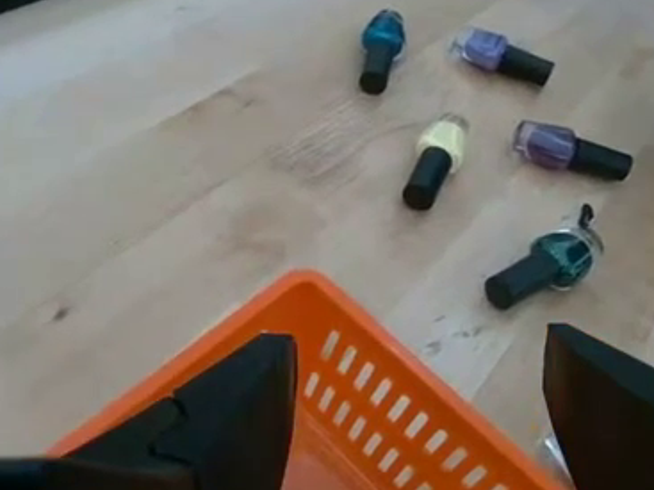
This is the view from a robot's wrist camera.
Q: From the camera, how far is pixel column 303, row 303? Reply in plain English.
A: About 6.8 in.
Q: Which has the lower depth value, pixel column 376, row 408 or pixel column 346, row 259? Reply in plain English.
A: Pixel column 376, row 408, by the look of it.
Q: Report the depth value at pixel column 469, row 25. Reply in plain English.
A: 15.0 in from the camera.
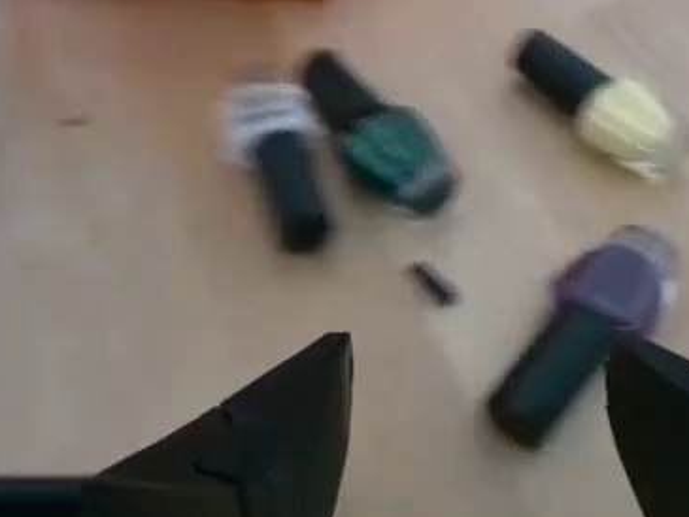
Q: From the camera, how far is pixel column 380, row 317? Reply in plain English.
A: About 5.9 in.
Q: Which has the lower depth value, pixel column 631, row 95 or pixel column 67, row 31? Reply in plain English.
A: Pixel column 631, row 95, by the look of it.
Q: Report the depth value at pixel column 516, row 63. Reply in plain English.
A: 7.5 in from the camera.
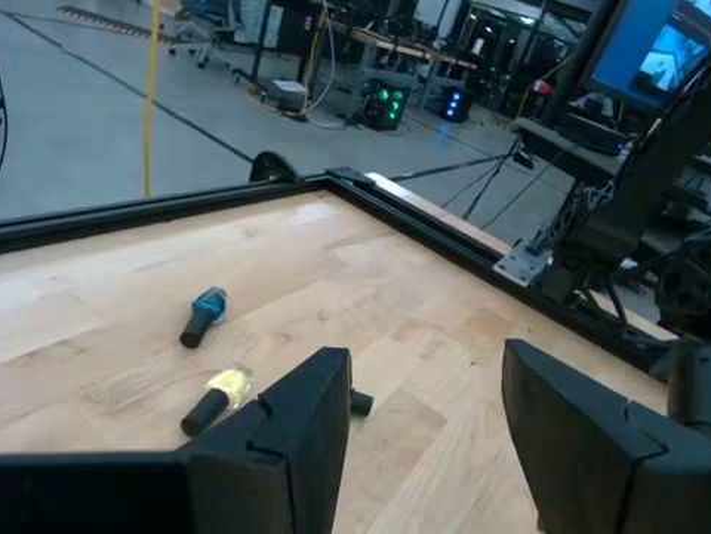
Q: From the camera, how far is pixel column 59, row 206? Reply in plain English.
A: About 81.3 in.
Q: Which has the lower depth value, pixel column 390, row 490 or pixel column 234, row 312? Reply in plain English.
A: Pixel column 390, row 490, by the look of it.
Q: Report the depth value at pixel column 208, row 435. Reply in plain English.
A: 2.5 in from the camera.
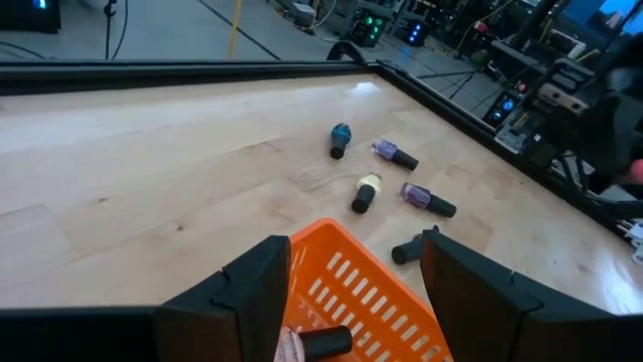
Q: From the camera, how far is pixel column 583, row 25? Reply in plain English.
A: About 39.0 in.
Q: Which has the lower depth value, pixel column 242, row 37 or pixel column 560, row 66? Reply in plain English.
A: Pixel column 560, row 66, by the look of it.
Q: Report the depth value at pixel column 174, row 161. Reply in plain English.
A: 10.3 in from the camera.
